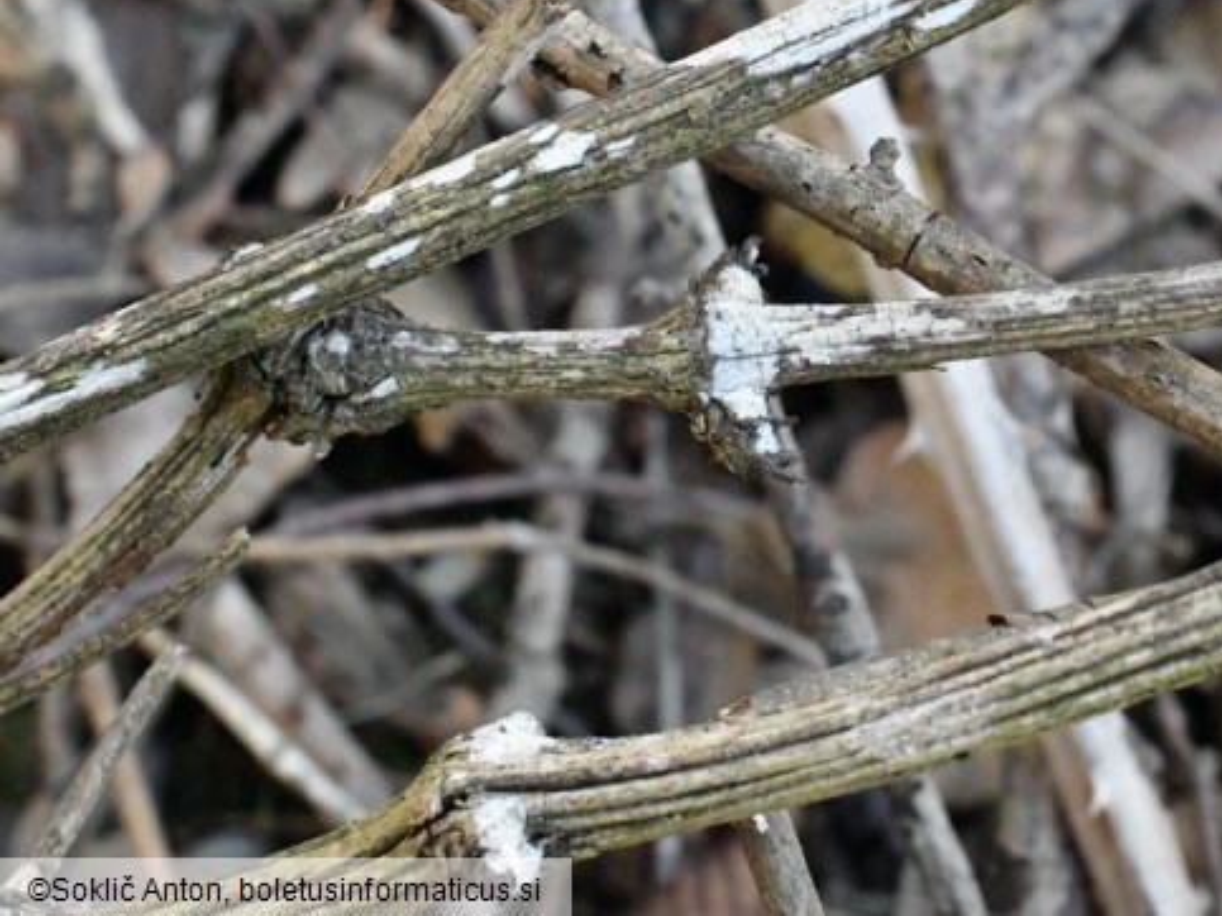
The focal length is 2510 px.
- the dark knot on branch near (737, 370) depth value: 0.19 m
